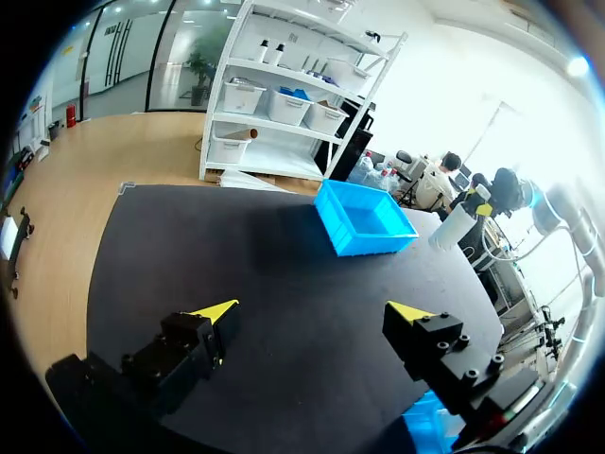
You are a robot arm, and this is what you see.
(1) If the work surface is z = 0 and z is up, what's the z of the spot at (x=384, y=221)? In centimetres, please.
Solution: about 1.7 cm
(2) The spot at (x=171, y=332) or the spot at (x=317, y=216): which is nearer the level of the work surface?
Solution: the spot at (x=317, y=216)
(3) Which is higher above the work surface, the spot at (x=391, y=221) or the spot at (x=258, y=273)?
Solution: the spot at (x=391, y=221)
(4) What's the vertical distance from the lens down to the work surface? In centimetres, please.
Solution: about 27.9 cm
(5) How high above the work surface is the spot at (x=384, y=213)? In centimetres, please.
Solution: about 2.9 cm
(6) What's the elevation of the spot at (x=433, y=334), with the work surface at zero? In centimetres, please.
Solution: about 23.3 cm
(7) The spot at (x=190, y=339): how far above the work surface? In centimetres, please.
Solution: about 19.5 cm
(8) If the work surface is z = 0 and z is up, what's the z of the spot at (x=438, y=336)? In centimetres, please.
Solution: about 23.3 cm
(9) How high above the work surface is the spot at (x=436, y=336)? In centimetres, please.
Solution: about 23.2 cm
